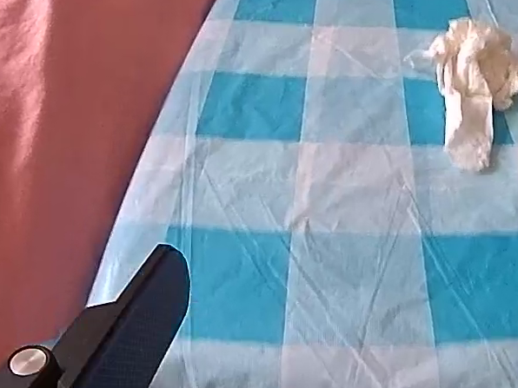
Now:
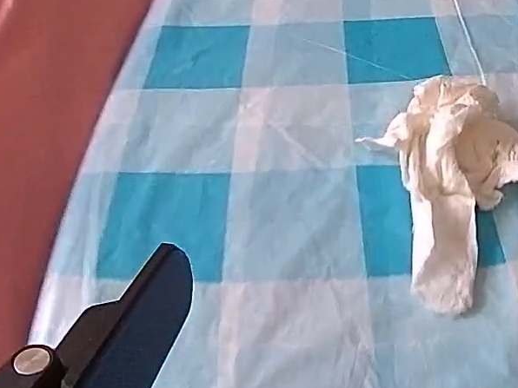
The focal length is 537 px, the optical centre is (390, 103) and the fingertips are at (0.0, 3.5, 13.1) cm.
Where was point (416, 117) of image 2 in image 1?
[451, 41]
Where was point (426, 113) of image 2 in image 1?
[458, 39]
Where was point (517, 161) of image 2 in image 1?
out of view
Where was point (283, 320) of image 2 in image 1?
[346, 167]
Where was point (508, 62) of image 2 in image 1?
out of view
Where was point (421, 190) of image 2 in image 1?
[453, 86]
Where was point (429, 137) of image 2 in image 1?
[460, 53]
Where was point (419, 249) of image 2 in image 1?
[450, 124]
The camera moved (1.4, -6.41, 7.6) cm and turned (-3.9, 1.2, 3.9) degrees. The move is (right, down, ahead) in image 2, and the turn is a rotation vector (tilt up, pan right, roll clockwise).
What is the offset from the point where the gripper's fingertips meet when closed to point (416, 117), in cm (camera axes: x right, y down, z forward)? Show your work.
In image 1: (451, 41)
Lens distortion: small
Without the rotation = (451, 41) rotated by (3.9, -1.2, -3.9) degrees = (435, 0)
Disparity in y = 0 - 117 = -117 px
Pixels from centre = 0 - 103 = -103 px
Depth = (focal length * move down - pixels from centre * move ahead) / disparity = (537 * (-6.41) - (-103) * 7.6) / (-117) = (-3442.17 - (-782.8)) / (-117) = -2659.37 / (-117) = 22.7 cm
Right of the camera = (x - centre x) * depth / focal length = (416 - 390) * 22.7 / 537 = 1.1 cm
Down from the camera = (y - centre y) * depth / focal length = (117 - 103) * 22.7 / 537 = 0.6 cm
Offset = (right, down, depth) - fingertips = (1.1, 0.6, 22.7) - (0.0, 3.5, 13.1) = (1.1, -2.9, 9.6) cm
Between the fingers? no
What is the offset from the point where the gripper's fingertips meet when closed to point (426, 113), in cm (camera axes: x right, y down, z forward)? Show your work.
In image 1: (458, 39)
Lens distortion: small
Without the rotation = (458, 39) rotated by (3.9, -1.2, -3.9) degrees = (441, -2)
Disparity in y = -2 - 113 = -115 px
Pixels from centre = -2 - 103 = -105 px
Depth = (focal length * move down - pixels from centre * move ahead) / disparity = (537 * (-6.41) - (-105) * 7.6) / (-115) = (-3442.17 - (-798)) / (-115) = -2644.17 / (-115) = 23.0 cm
Right of the camera = (x - centre x) * depth / focal length = (426 - 390) * 23.0 / 537 = 1.5 cm
Down from the camera = (y - centre y) * depth / focal length = (113 - 103) * 23.0 / 537 = 0.4 cm
Offset = (right, down, depth) - fingertips = (1.5, 0.4, 23.0) - (0.0, 3.5, 13.1) = (1.5, -3.1, 9.9) cm
Between the fingers? no
